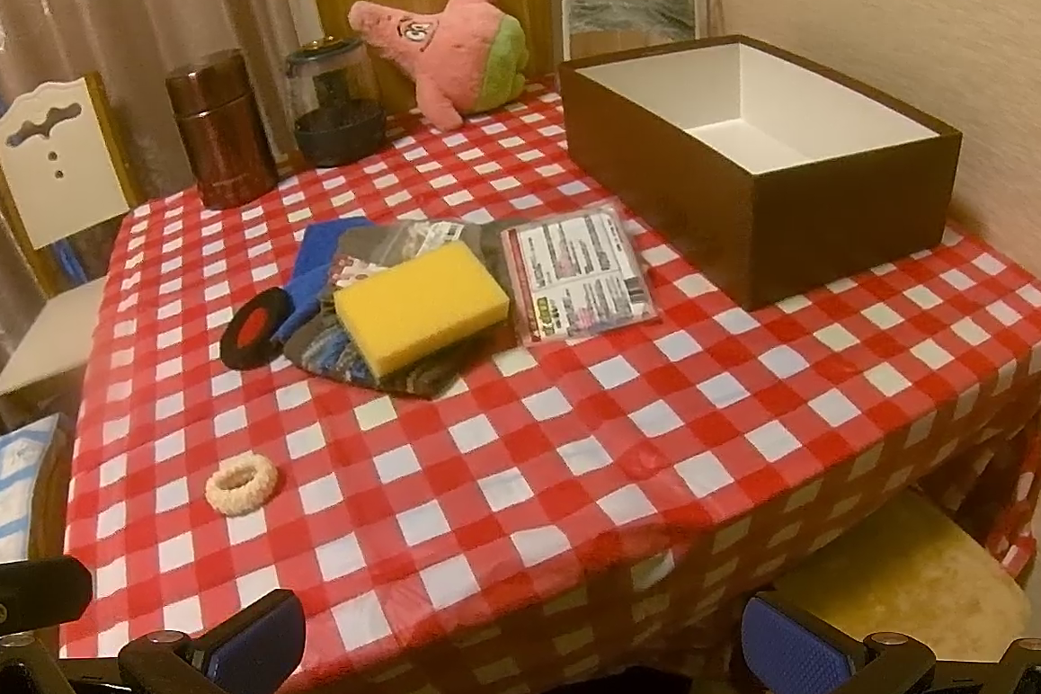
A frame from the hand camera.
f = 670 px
Comparing how far the pink plush located at x=462, y=55 and the yellow sponge located at x=437, y=298 are from the camera, the farther is the pink plush.
The length of the yellow sponge located at x=437, y=298 is about 4.4 inches.
In this image, the depth of the brown box located at x=787, y=176 is roughly 16.2 inches.
